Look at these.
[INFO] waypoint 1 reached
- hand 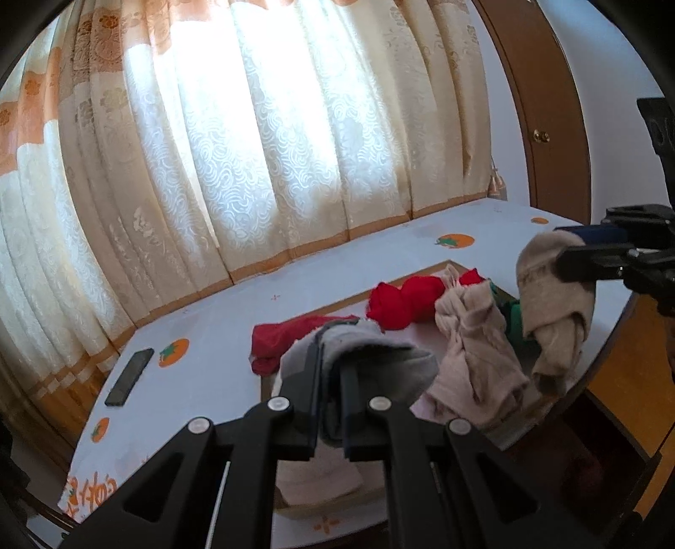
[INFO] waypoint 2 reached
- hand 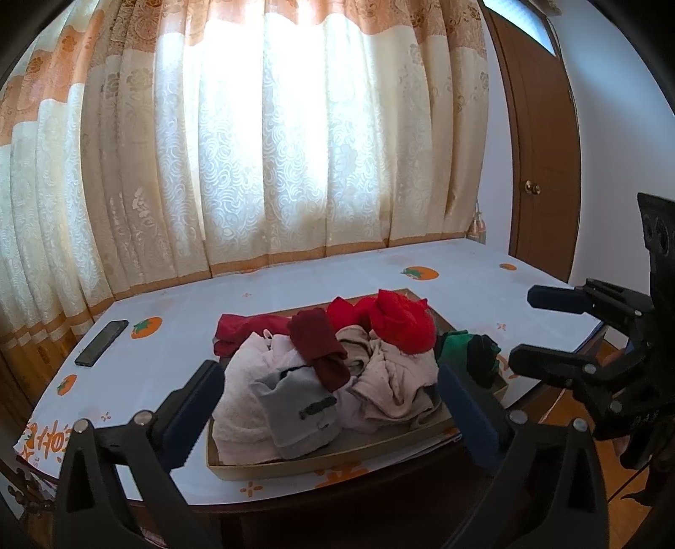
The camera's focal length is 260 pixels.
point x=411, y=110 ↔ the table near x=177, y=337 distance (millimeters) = 766
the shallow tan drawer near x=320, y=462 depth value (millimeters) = 179
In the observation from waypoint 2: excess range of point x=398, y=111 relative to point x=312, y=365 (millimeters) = 343
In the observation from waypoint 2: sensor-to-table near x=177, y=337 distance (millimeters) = 395
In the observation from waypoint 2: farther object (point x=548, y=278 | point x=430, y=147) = point x=430, y=147
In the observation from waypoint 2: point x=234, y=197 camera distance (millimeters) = 564
